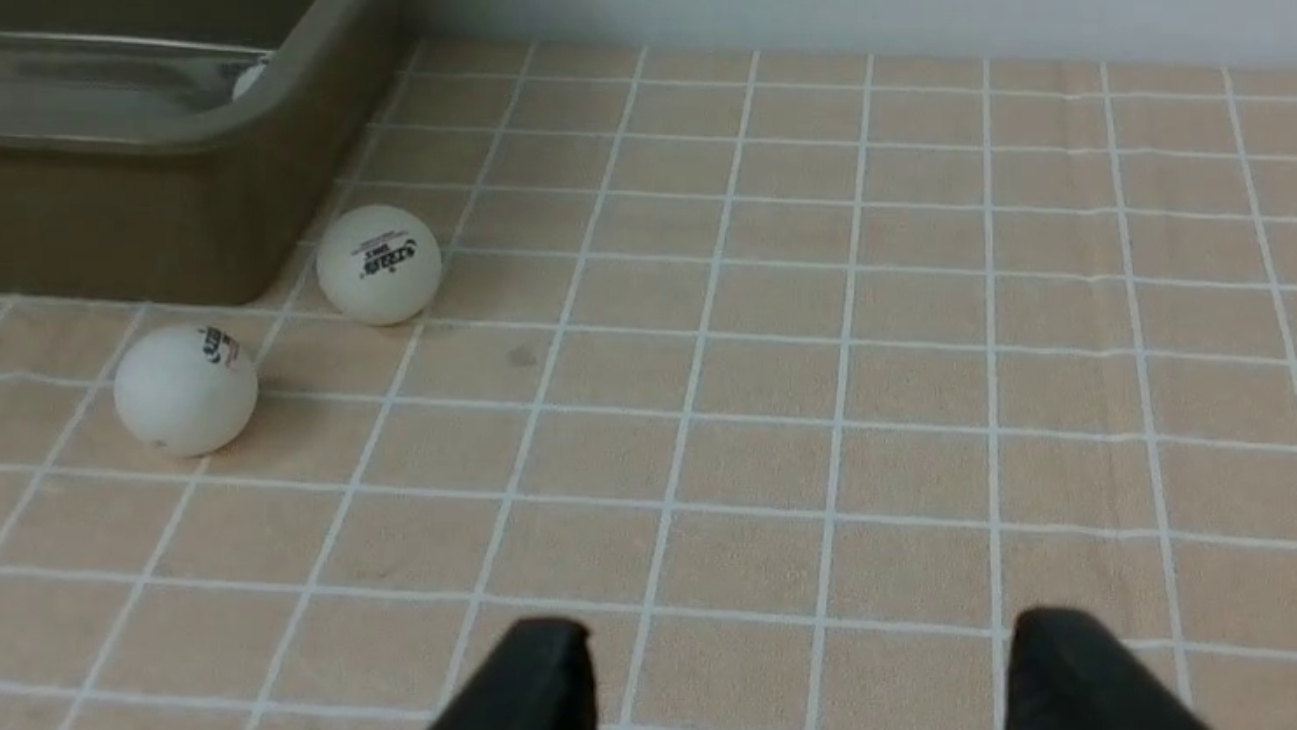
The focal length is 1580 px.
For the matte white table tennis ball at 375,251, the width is 4 cm.
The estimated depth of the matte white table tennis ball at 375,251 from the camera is 51 cm.
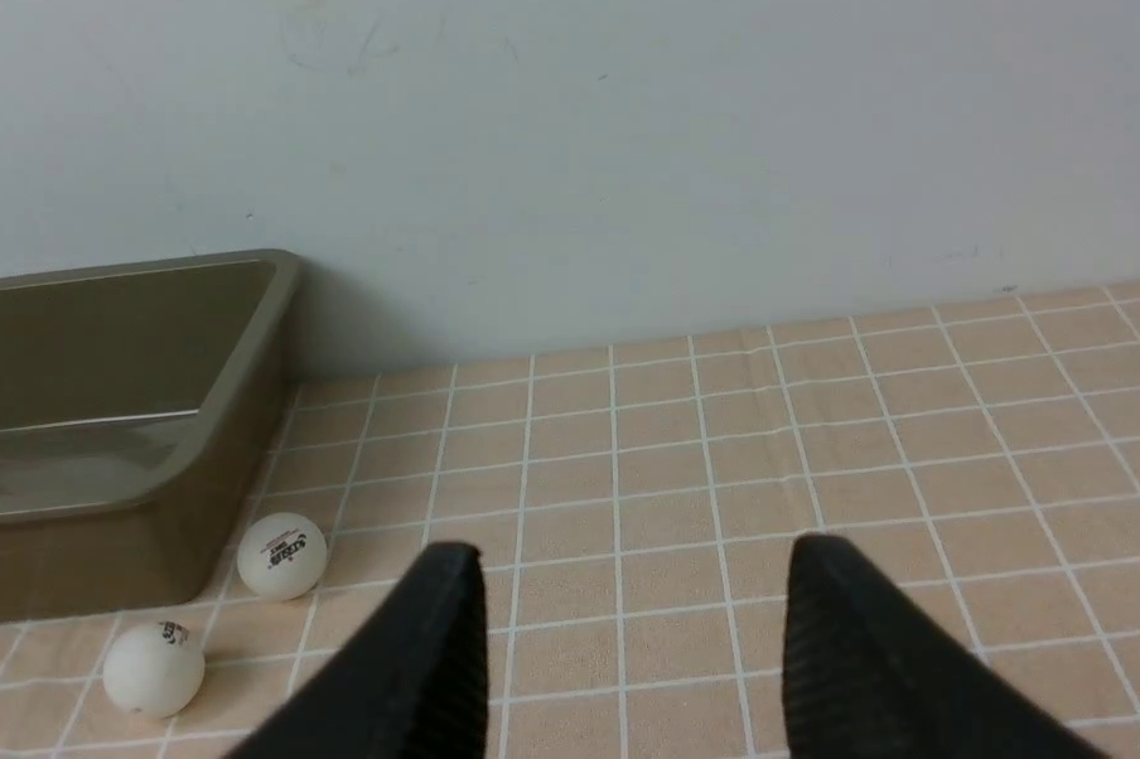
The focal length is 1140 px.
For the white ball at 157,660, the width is 4 cm.
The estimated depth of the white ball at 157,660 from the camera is 47 cm.
